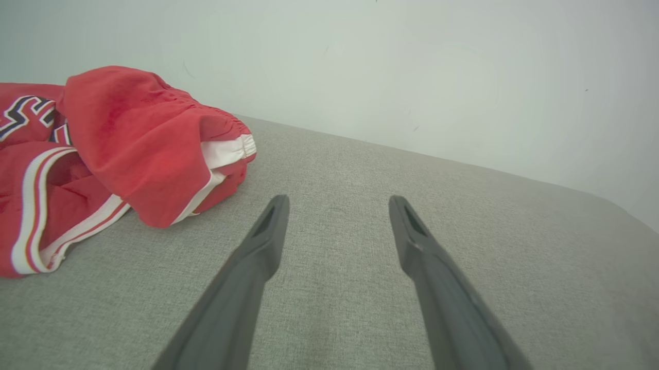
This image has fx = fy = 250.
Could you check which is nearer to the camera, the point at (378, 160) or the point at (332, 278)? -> Closer: the point at (332, 278)
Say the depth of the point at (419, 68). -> About 567 millimeters from the camera.
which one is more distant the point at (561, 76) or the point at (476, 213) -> The point at (561, 76), by depth.
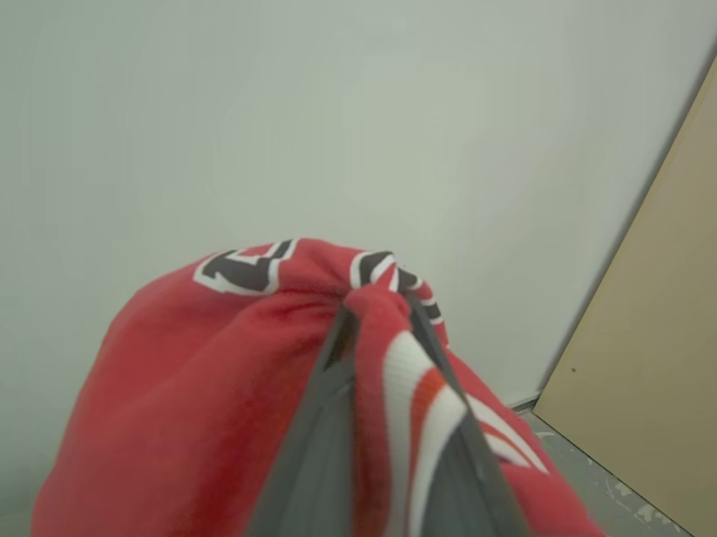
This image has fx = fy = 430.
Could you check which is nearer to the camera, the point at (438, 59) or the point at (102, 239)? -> Closer: the point at (102, 239)
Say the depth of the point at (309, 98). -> About 513 millimeters from the camera.
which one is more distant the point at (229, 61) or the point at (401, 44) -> The point at (401, 44), by depth.
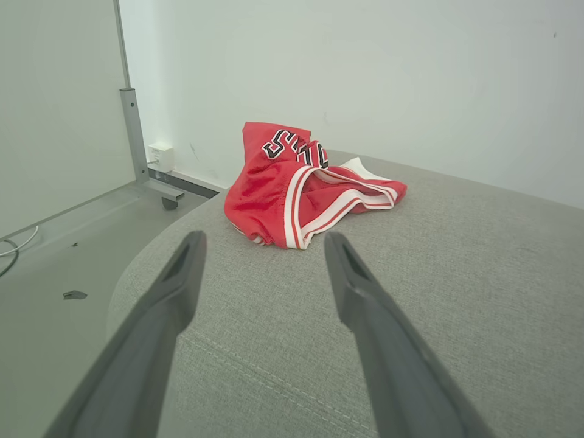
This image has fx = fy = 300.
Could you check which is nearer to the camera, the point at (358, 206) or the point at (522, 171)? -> Closer: the point at (358, 206)
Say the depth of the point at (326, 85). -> About 754 millimeters from the camera.
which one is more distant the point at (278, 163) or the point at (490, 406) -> The point at (278, 163), by depth.
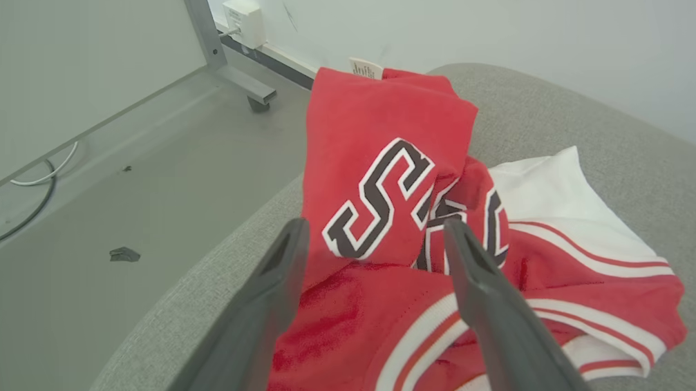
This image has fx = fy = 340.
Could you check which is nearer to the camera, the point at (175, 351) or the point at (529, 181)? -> Closer: the point at (175, 351)
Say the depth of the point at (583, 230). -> About 178 millimeters from the camera.
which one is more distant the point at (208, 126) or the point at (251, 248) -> The point at (208, 126), by depth.
